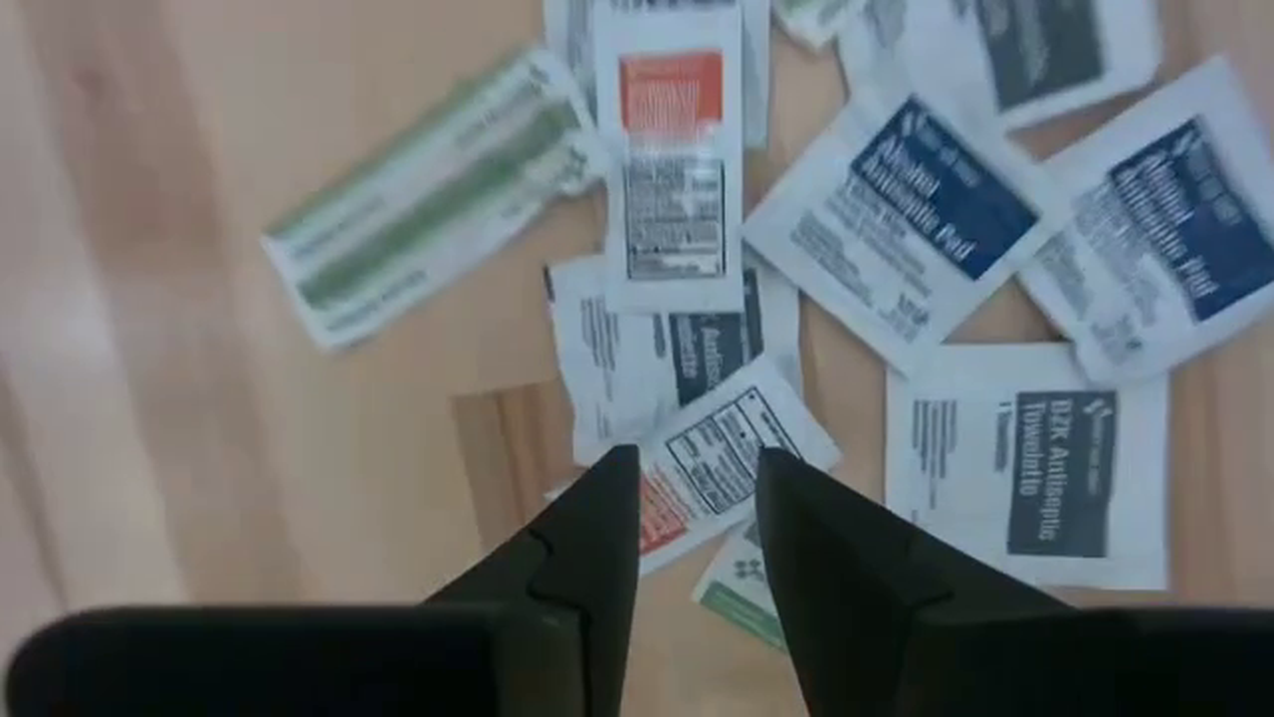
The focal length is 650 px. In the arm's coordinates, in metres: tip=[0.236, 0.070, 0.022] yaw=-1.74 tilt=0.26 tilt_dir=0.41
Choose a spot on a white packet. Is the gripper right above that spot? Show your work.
White packet: pixel (1147, 281)
Spot straight below the gripper: (706, 420)
Error right in the image ≈ 0.087 m
Error up in the image ≈ 0.031 m
Image right, in the arm's axes = (cos(yaw), sin(yaw)) = (cos(-1.74), sin(-1.74)) = (-0.168, -0.986)
Image up, in the arm's axes = (-sin(yaw), cos(yaw)) = (0.986, -0.168)
Move = error right × image right + error up × image up = 0.087 × (-0.168, -0.986) + 0.031 × (0.986, -0.168) = (0.016, -0.091) m
Goal = tip + move = (0.236, 0.070) + (0.016, -0.091) = (0.252, -0.021) m
Distance to move = √(0.016² + (-0.091)²) = 0.092 m
Lined up (within 0.02 m)? 0.092 ≥ 0.02, so no
